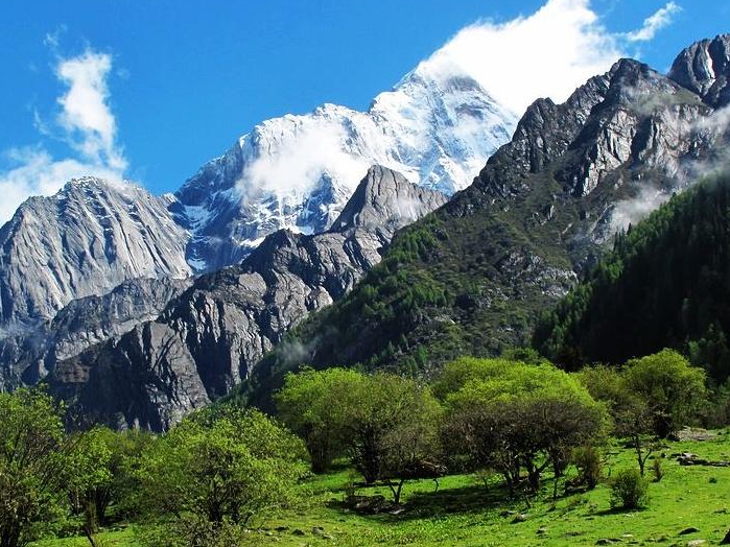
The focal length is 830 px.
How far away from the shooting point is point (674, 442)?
256ft

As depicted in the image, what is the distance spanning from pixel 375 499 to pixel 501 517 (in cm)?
1261

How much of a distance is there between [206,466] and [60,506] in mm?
7247

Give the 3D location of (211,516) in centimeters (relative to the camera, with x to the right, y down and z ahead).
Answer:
(-733, 1162, 3860)

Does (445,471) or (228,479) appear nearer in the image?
(228,479)

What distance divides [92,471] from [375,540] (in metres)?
17.4

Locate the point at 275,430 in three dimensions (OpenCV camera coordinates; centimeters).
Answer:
(-566, 993, 5137)

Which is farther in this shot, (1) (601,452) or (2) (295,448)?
(1) (601,452)

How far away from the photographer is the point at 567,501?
5494cm

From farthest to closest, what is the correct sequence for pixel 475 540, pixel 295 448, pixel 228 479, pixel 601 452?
pixel 601 452, pixel 295 448, pixel 475 540, pixel 228 479

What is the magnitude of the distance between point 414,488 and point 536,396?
12.9 metres

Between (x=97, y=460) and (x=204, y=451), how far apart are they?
908 centimetres

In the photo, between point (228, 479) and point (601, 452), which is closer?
point (228, 479)

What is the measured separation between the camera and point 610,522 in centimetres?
4652

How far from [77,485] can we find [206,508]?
285 inches

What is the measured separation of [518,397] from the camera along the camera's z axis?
6893cm

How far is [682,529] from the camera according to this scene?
4178cm

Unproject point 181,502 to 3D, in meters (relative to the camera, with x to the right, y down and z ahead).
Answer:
(-8.86, 11.07, 38.90)

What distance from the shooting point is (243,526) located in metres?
37.9

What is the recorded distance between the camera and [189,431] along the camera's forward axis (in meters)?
48.6

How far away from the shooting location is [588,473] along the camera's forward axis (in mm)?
59393

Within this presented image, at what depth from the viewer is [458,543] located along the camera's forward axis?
4596 centimetres

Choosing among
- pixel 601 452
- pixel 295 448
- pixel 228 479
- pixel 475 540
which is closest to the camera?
pixel 228 479
